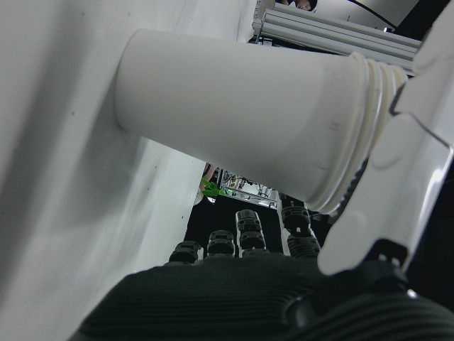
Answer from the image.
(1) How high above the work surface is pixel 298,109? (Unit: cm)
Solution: Approximately 8.7 cm.
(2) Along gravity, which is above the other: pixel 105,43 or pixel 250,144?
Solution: Pixel 250,144.
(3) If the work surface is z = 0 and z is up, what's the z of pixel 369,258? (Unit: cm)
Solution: Approximately 10.8 cm.
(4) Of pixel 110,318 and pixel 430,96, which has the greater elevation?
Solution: Pixel 430,96.
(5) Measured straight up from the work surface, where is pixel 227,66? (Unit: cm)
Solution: Approximately 5.2 cm.
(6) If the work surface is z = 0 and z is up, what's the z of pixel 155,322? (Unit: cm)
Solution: Approximately 6.0 cm.
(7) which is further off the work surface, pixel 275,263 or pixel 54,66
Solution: Pixel 275,263.
